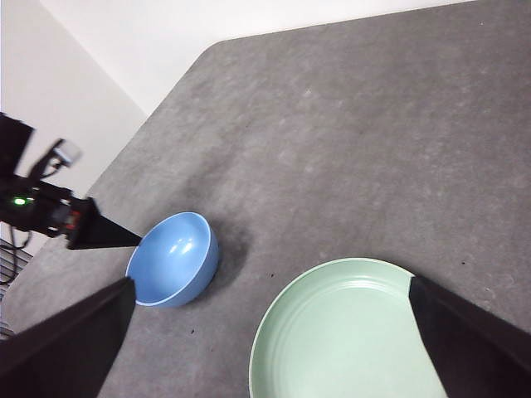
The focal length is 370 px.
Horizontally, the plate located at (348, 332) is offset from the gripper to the right.
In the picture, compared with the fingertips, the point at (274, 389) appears lower.
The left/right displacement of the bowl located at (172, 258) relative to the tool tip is 14.3 cm to the left.
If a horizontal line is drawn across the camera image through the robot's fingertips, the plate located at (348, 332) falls below it.
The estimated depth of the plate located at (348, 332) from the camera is 37.4 cm.
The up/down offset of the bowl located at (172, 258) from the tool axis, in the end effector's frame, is 20.5 cm down.
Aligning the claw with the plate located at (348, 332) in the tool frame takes 7.6 cm to the right and 18.8 cm down.
